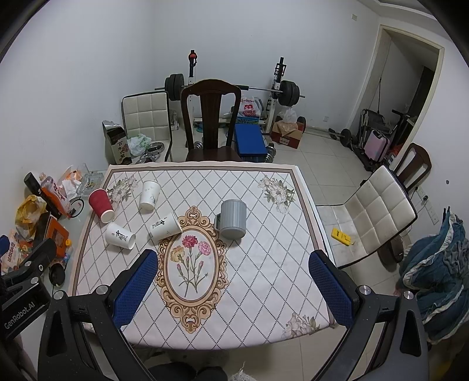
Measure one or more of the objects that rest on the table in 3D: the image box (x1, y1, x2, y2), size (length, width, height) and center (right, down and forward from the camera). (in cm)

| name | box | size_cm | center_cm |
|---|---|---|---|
| white paper cup | [105, 222, 136, 249] | [8.9, 5.7, 6.6] | [-34.7, 14.4, 46.1] |
| white paper cup | [150, 212, 182, 241] | [9.0, 5.0, 6.6] | [-20.4, 11.7, 50.2] |
| gray mug | [214, 199, 247, 240] | [9.8, 9.2, 7.7] | [-1.3, 9.5, 53.7] |
| white paper cup | [139, 181, 161, 211] | [8.6, 5.7, 6.4] | [-28.8, 2.2, 57.6] |

